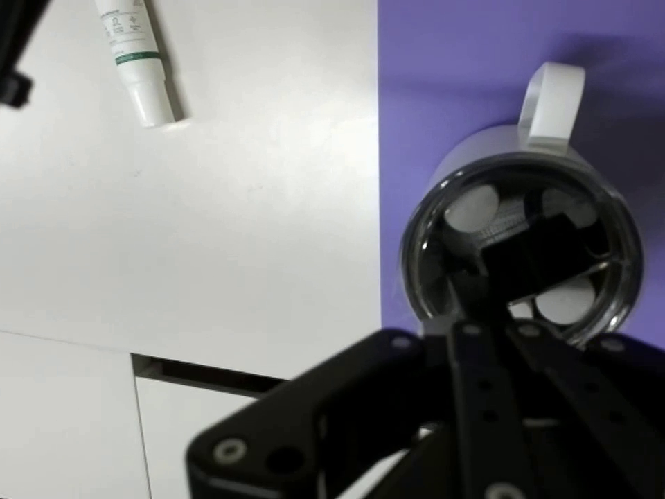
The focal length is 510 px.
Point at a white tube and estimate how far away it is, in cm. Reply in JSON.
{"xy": [143, 70], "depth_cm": 26.9}
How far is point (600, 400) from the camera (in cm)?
9.4
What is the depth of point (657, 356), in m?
0.117
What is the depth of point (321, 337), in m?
0.329
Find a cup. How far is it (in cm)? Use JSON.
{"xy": [521, 220], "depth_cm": 18.3}
